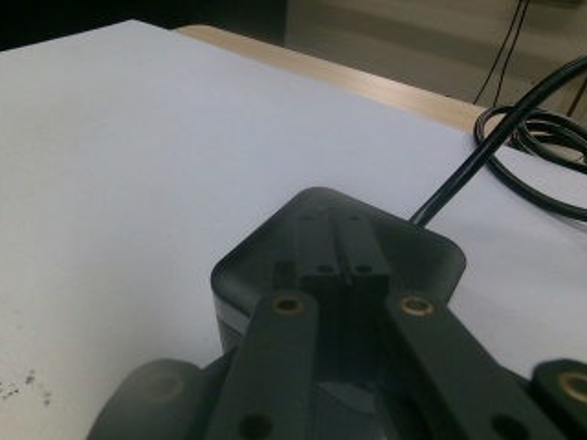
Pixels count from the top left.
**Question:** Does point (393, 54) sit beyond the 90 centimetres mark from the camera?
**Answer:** Yes

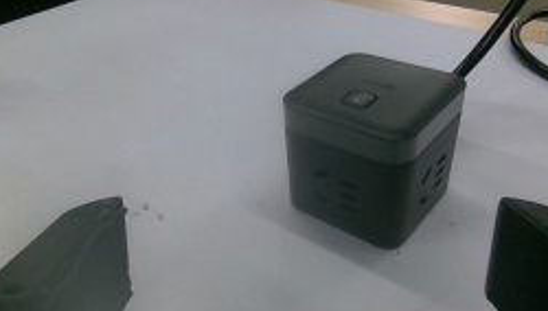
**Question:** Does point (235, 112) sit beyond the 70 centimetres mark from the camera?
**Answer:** No

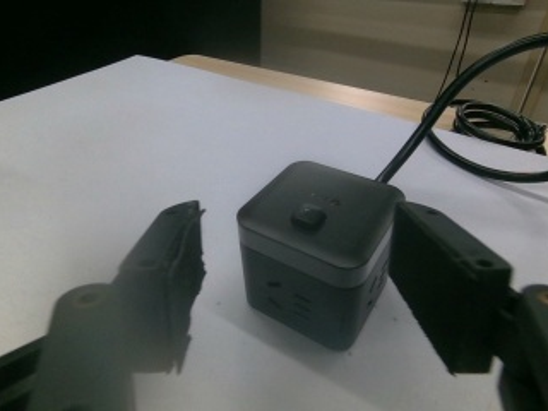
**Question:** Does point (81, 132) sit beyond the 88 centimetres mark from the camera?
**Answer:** No

